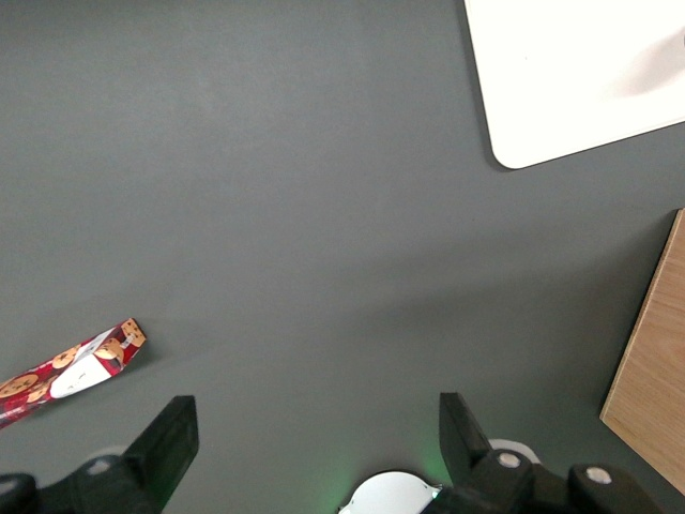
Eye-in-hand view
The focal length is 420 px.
Q: What is the distance between the camera and the frame-clipped red cookie box near column 67, row 369?
A: Around 55.9 centimetres.
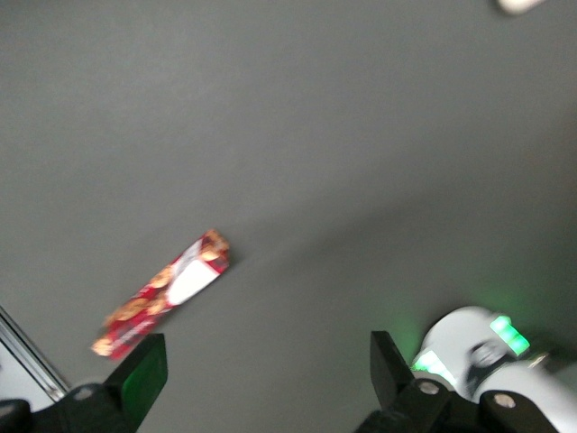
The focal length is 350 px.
Q: What is the distance between the camera and the spot at column 244, row 50?
A: Around 50.4 centimetres.
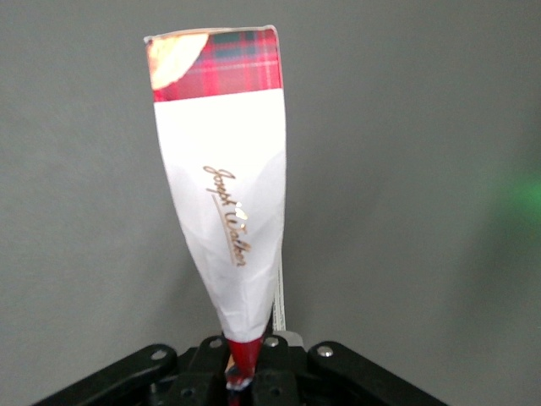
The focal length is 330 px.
Q: What is the distance between the camera and the box near column 226, row 204?
A: Around 10.3 centimetres.
